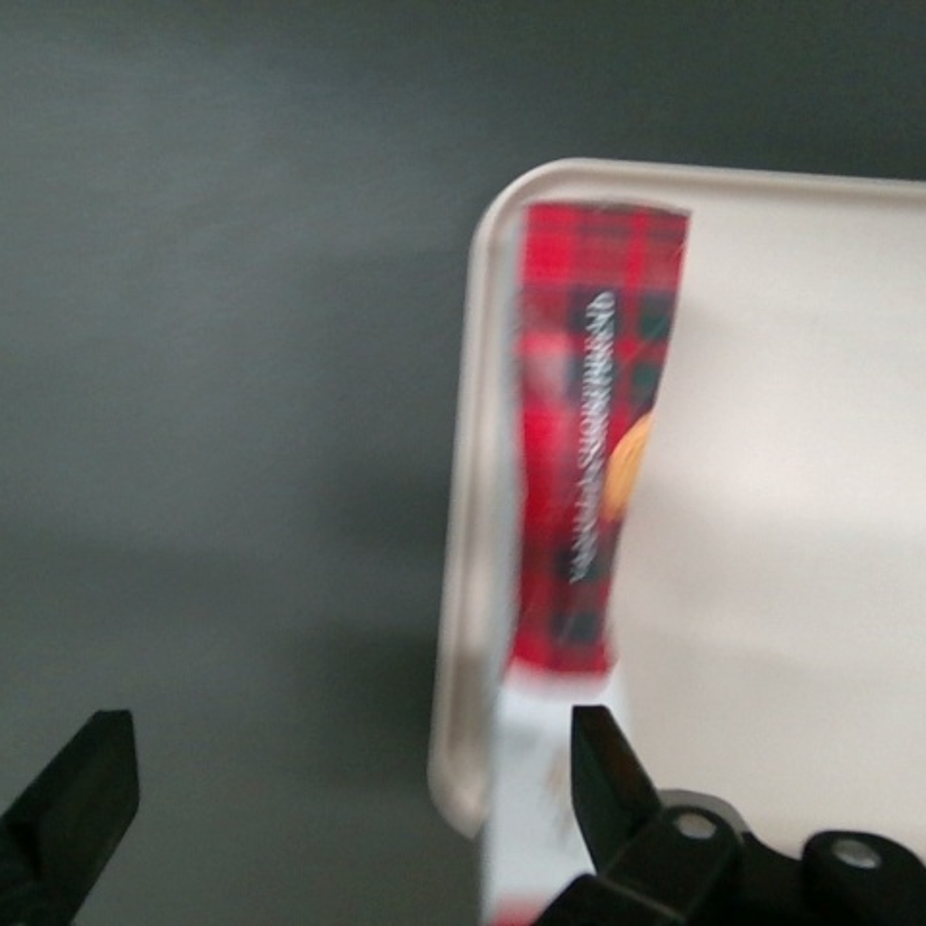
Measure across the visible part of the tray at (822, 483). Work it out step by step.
Actual size ≈ 24.9 cm
Edge pixels: (723, 794), (768, 175)
Size in pixels = √((768 - 723)² + (794 - 175)²) = 621 px
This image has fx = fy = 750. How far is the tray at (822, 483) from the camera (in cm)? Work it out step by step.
Depth = focal length × actual size / size in pixels = 750 × 24.9 / 621 = 30.1 cm
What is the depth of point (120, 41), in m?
0.275
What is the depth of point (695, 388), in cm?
29.0
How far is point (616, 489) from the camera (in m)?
0.211
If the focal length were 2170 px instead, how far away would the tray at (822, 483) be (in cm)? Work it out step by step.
Depth = focal length × actual size / size in pixels = 2170 × 24.9 / 621 = 87.0 cm
